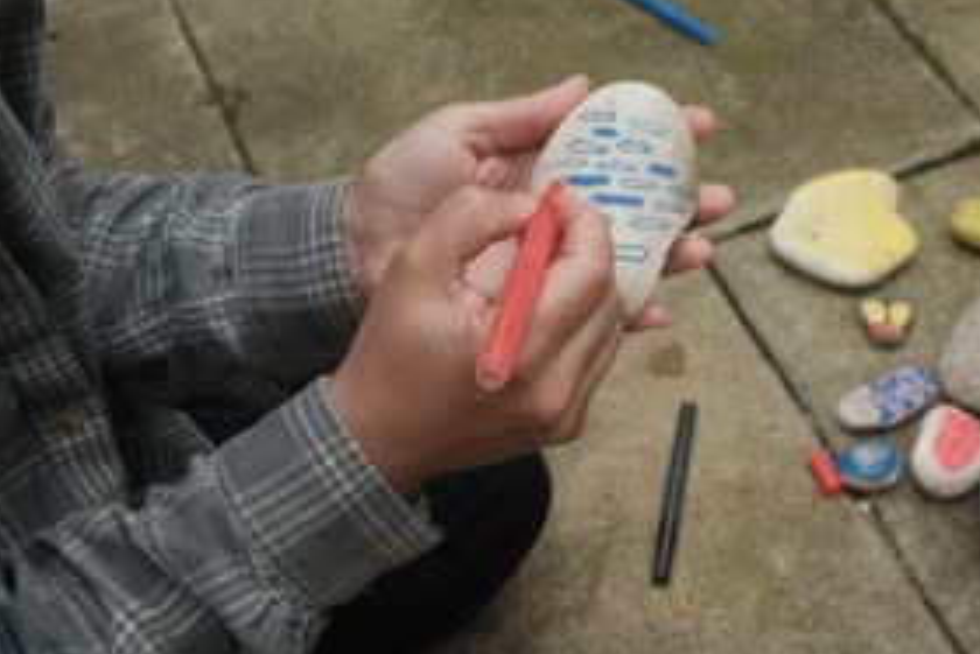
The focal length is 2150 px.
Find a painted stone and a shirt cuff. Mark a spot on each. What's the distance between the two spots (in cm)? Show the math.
Painted stone: at (628, 176), depth ≈ 123.9 cm
Shirt cuff: at (320, 501), depth ≈ 107.5 cm
Gap across the image ≈ 23.0 cm
Depth gap = 123.9 - 107.5 = 16.4 cm
Total distance = √(gap across the image² + depth gap²) = √(23.0² + 16.4²) = 28.2 cm
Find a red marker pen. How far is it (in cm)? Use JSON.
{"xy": [519, 292], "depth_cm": 105.4}
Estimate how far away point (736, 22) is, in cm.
191.3
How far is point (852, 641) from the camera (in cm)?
150.2
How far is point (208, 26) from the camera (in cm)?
188.4
